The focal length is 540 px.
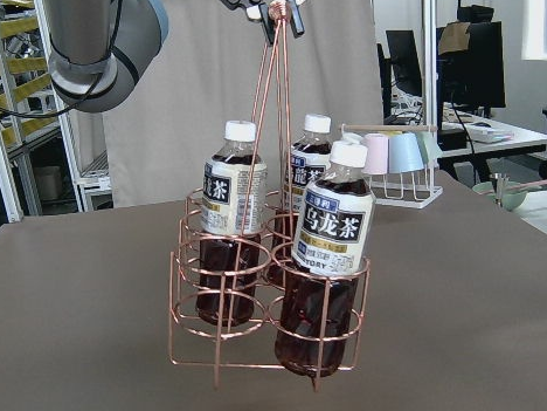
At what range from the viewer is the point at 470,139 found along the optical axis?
7.263 feet

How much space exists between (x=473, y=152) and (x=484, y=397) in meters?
1.717

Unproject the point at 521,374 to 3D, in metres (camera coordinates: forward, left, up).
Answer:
(0.639, -0.289, -0.196)

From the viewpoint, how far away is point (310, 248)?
0.451 metres

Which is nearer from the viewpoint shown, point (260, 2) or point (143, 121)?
point (260, 2)

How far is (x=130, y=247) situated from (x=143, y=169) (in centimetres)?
94.4

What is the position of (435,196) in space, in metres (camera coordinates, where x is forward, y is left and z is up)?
(1.295, -0.382, 0.022)

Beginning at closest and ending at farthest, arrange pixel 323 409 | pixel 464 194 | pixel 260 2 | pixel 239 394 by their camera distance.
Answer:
pixel 260 2, pixel 323 409, pixel 239 394, pixel 464 194

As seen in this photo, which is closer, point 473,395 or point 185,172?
point 473,395

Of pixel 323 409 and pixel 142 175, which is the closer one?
pixel 323 409

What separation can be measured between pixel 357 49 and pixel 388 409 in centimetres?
163.2

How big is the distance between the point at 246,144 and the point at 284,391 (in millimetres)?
314

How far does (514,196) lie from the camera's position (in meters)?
1.424

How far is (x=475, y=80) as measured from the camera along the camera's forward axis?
7.261 feet

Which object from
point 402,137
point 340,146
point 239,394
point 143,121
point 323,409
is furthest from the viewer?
point 143,121

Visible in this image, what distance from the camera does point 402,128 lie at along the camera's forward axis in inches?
49.97

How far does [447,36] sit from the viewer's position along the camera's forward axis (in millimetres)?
2296

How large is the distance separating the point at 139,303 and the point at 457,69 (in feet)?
6.048

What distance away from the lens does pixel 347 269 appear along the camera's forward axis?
45.0 centimetres

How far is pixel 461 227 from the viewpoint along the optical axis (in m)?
1.098

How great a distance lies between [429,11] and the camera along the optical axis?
141.4 cm

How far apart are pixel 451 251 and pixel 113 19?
0.702 metres

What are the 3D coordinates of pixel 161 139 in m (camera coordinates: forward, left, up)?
(2.049, 0.426, 0.250)
